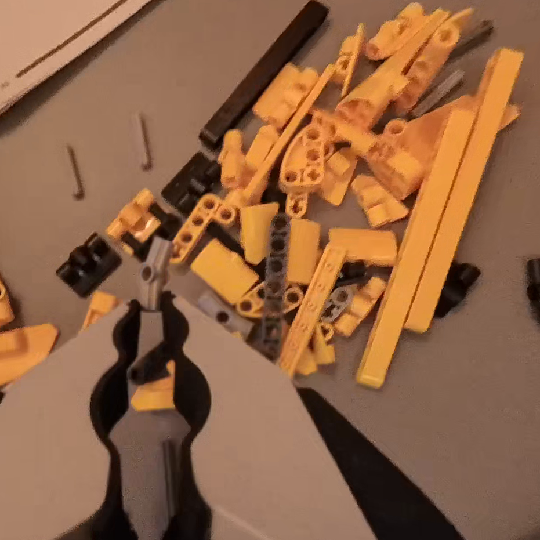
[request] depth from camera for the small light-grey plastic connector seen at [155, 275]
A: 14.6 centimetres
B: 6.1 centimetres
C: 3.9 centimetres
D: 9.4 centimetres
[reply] A: 14.6 centimetres
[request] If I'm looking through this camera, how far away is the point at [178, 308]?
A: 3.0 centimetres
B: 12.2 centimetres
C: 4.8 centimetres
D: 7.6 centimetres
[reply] B: 12.2 centimetres
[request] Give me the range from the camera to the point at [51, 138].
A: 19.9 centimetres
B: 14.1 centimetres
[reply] A: 19.9 centimetres
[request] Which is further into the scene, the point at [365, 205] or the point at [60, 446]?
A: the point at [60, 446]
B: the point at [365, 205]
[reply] B: the point at [365, 205]
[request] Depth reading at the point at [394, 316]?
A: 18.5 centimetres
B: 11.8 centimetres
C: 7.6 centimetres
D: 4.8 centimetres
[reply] A: 18.5 centimetres
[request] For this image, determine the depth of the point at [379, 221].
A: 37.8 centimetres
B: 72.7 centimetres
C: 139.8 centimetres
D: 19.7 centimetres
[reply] D: 19.7 centimetres
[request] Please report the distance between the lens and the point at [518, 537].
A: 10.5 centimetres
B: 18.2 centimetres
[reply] B: 18.2 centimetres
